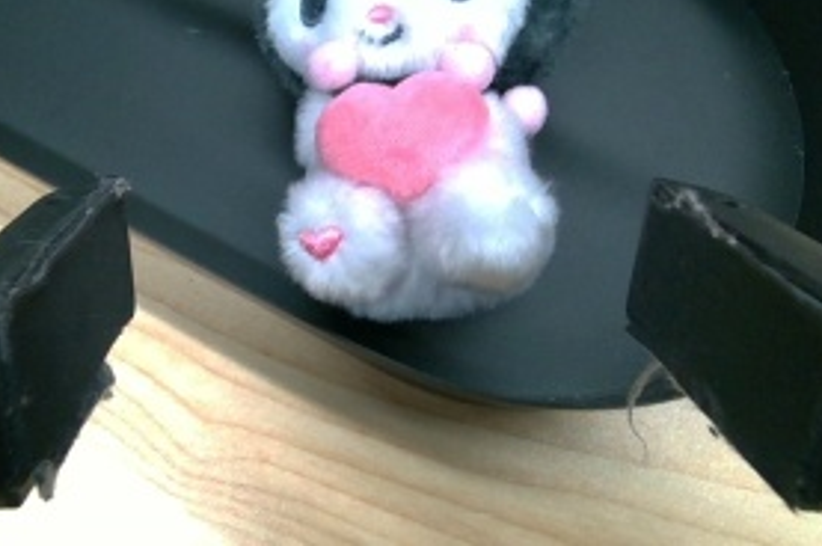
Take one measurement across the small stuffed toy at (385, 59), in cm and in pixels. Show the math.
Physical span: about 6.0 cm
Opposite edges: (262, 41), (531, 82)
Span in pixels = sqrt((531 - 262)^2 + (82 - 41)^2) = 272 px
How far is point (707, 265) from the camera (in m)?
0.083
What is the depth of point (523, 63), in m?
0.133
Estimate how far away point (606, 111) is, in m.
0.170
